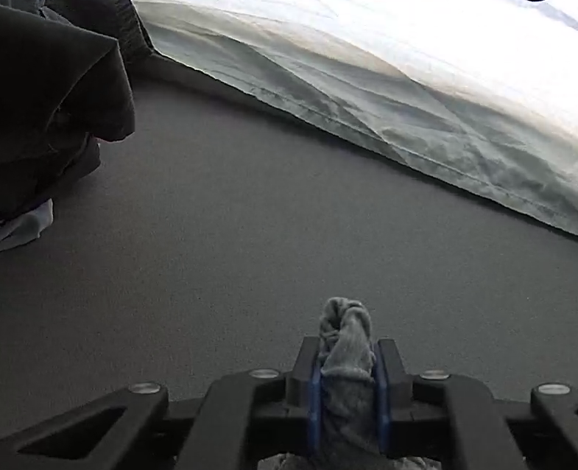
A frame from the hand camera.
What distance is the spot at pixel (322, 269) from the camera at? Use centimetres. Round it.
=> 32 centimetres
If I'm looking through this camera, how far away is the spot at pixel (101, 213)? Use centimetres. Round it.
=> 36 centimetres
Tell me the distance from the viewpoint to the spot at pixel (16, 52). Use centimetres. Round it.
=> 21 centimetres
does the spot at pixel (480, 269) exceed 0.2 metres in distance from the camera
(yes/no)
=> Yes
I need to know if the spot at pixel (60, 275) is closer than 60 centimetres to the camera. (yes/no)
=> Yes
